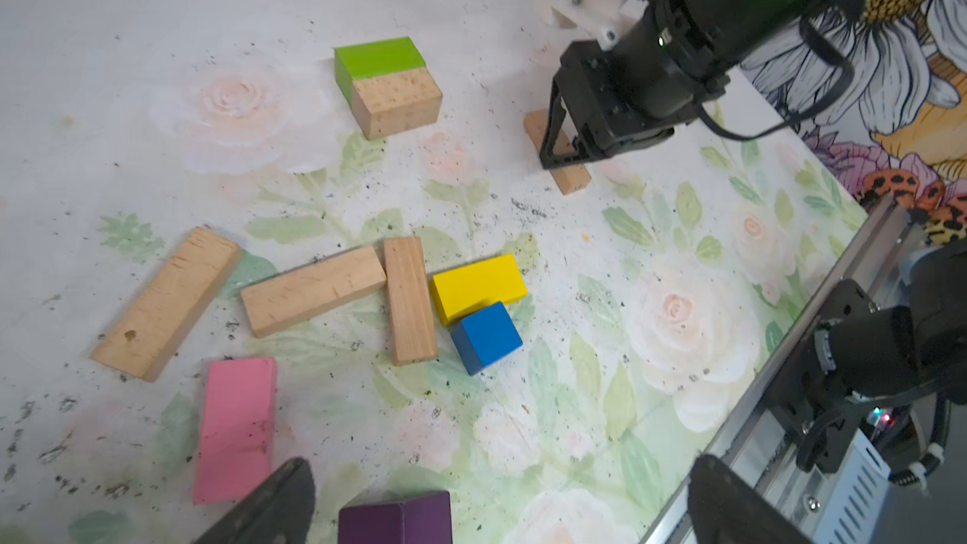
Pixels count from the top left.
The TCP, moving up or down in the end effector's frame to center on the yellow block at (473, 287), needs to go 4.8 centimetres down.
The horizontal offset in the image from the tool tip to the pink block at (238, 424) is 12.8 centimetres to the left.
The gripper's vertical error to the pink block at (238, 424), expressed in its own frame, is 6.8 centimetres down.
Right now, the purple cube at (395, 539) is 12.5 centimetres from the gripper tips.
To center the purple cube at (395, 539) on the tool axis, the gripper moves 4.9 centimetres to the left and 10.5 centimetres down.
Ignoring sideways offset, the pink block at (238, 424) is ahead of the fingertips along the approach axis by 7.9 centimetres.
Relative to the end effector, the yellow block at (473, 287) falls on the left.
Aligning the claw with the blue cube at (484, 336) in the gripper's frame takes 0.9 centimetres to the left and 5.9 centimetres down.
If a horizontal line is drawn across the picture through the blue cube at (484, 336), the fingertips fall below it.
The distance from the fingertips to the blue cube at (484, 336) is 14.3 centimetres.
